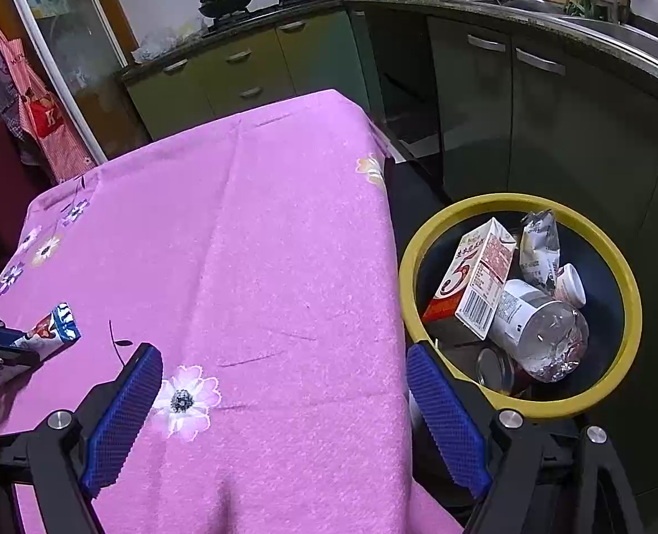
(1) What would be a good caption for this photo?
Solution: Two grippers work in a kitchen between a cloth-covered table and a bin of discarded packaging.
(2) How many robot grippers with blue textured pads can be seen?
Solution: There are two grippers with blue textured pads.
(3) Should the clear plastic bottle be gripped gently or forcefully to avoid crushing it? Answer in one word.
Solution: Gently
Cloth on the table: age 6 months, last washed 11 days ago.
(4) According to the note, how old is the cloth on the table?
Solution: 6 months
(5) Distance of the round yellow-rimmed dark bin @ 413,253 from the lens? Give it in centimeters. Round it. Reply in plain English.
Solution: Estimated at 30 centimeters.
